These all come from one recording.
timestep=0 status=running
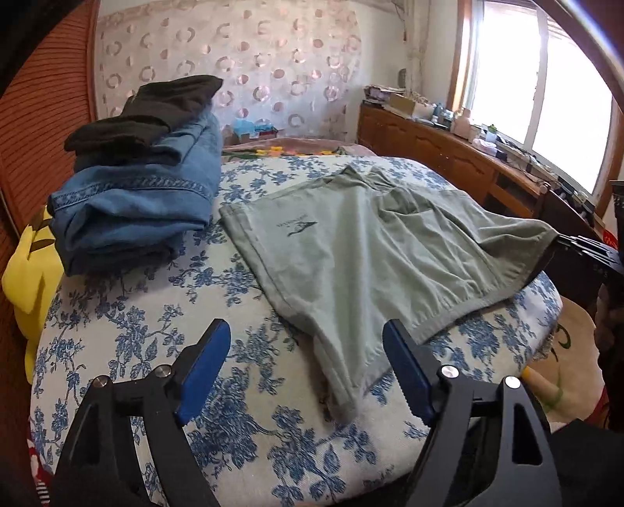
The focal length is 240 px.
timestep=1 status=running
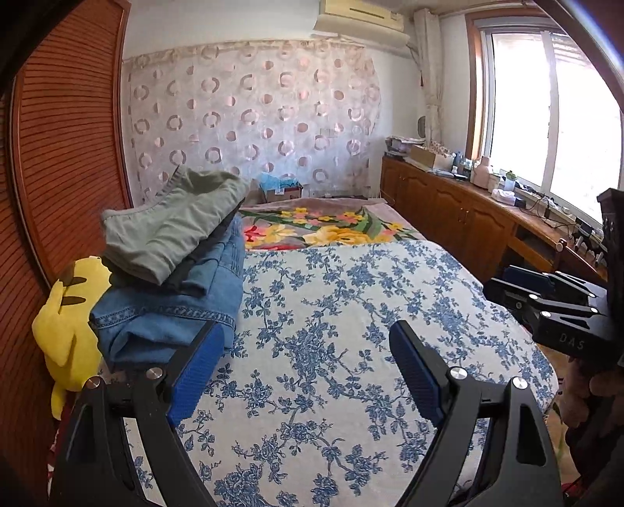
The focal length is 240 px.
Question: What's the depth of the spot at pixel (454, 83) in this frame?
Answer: Depth: 136.7 cm.

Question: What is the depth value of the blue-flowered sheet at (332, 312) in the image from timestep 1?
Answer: 34.6 cm, roughly.

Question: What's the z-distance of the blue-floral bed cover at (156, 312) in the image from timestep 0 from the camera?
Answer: Roughly 17.4 cm.

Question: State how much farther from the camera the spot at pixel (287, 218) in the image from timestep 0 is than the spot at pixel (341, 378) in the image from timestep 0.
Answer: Around 14.5 cm deeper.

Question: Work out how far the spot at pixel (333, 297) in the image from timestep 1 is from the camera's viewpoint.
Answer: About 37.4 cm from the camera.

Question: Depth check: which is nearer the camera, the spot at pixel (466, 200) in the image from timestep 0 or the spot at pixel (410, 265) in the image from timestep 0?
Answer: The spot at pixel (410, 265) in the image from timestep 0 is in front.

